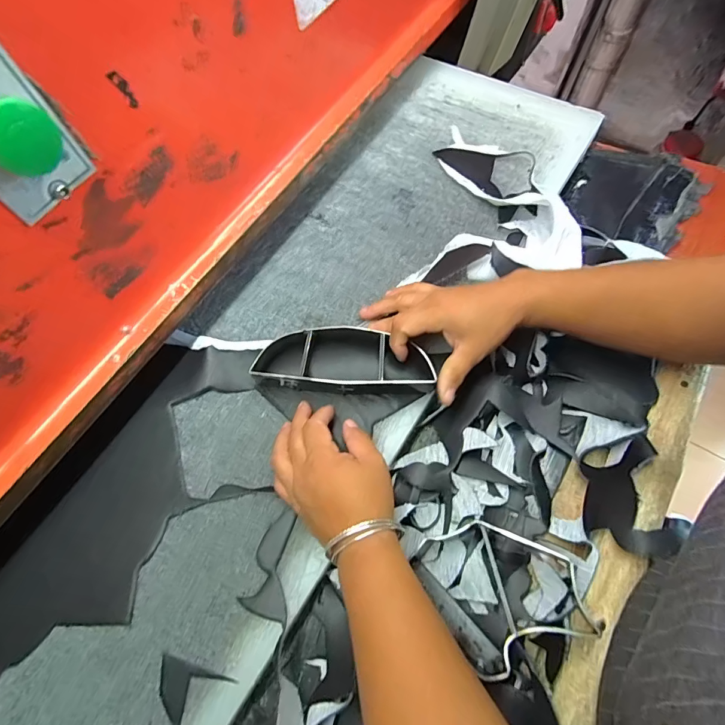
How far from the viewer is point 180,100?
1.051 feet

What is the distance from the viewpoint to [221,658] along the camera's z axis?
32.8 cm

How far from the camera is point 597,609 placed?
0.319 metres

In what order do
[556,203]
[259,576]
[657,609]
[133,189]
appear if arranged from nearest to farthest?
1. [657,609]
2. [133,189]
3. [259,576]
4. [556,203]

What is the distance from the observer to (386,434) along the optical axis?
0.402 meters

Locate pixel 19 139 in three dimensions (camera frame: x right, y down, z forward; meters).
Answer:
(-0.193, -0.125, 0.226)

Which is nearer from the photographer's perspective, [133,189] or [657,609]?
[657,609]

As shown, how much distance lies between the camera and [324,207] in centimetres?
52.5

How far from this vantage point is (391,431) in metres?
0.402

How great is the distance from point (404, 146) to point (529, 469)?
0.455m

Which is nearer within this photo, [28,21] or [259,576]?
[28,21]

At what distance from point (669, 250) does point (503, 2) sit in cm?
53.0

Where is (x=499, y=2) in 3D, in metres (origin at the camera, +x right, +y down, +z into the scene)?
(0.230, -0.607, 0.679)

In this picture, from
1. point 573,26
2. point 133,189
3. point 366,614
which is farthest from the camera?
point 573,26

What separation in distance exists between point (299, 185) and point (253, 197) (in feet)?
0.215

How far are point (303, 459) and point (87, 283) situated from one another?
0.747 ft

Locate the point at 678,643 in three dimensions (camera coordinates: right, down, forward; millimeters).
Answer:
(143, 128, 183)

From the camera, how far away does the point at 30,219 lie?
0.266m

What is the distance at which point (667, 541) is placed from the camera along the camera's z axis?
1.046ft

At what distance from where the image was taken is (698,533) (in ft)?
0.740

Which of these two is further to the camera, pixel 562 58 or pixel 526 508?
pixel 562 58

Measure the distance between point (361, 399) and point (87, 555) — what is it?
0.938 feet

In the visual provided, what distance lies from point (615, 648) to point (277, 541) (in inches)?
10.58
